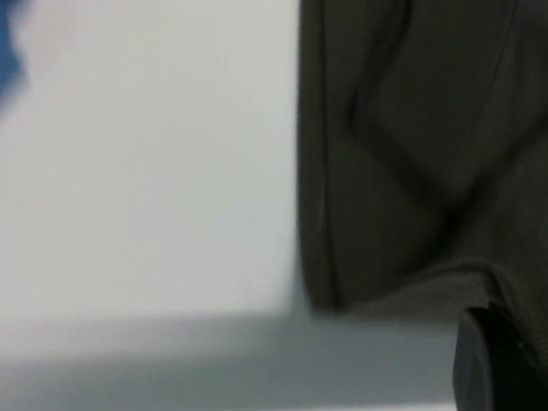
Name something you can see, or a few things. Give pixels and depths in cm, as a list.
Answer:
- shirt [460, 140]: 26.9 cm

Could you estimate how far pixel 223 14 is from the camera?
25.7 centimetres

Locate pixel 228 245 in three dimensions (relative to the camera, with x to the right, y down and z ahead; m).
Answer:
(-0.021, 0.019, 0.259)

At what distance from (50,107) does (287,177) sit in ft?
0.364

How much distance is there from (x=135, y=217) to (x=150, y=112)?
49mm

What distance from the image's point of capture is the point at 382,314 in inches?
10.34

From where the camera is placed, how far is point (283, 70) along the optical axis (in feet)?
0.852

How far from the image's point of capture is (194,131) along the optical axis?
0.258 metres

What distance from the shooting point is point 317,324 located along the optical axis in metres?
0.261

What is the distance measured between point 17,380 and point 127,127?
124 mm

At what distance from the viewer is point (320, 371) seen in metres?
0.261

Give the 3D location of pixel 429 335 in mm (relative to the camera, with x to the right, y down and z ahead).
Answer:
(75, 63, 262)

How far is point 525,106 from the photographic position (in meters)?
0.270

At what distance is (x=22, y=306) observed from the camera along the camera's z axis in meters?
0.254

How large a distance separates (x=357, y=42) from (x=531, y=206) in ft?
0.387
